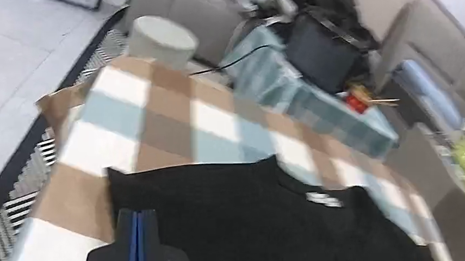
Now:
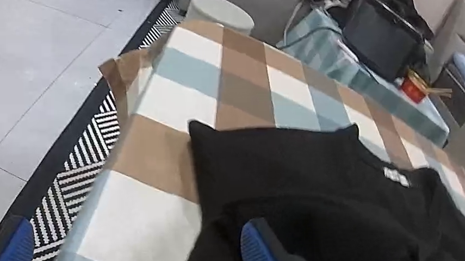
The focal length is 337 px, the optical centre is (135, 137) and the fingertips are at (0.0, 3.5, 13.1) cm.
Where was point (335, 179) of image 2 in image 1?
[253, 208]
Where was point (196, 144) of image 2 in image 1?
[112, 188]
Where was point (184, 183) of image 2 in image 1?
[99, 226]
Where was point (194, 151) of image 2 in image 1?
[111, 194]
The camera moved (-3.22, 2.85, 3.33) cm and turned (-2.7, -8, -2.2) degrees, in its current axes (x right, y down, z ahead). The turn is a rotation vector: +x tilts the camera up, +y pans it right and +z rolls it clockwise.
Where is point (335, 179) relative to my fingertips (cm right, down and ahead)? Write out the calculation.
Match in image 1: (253, 208)
Lens distortion: too large to triangulate
Depth ~ 30.0 cm
Right of the camera ~ 20.5 cm
Down from the camera ~ 4.3 cm
Offset = (right, down, depth) - fingertips = (20.5, 4.3, 30.0) - (0.0, 3.5, 13.1) = (20.5, 0.8, 16.9) cm
If I closed now, would that point be between the fingertips? no
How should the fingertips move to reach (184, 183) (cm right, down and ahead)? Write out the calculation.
Match in image 1: (99, 226)
Lens distortion: small
Without the rotation = (99, 226) rotated by (2.7, 8, 2.2) degrees = (143, 208)
Parallax in x = 143 - 184 = -41 px
Pixels from centre = 143 - 135 = 8 px
Depth = (focal length * move right - pixels from centre * move ahead) / parallax = (337 * (-3.22) - 8 * 3.33) / (-41) = (-1085.14 - 26.64) / (-41) = -1111.78 / (-41) = 27.1 cm
Right of the camera = (x - centre x) * depth / focal length = (184 - 135) * 27.1 / 337 = 3.9 cm
Down from the camera = (y - centre y) * depth / focal length = (183 - 137) * 27.1 / 337 = 3.7 cm
Offset = (right, down, depth) - fingertips = (3.9, 3.7, 27.1) - (0.0, 3.5, 13.1) = (3.9, 0.2, 14.0) cm
If I closed now, would that point be between the fingertips? no
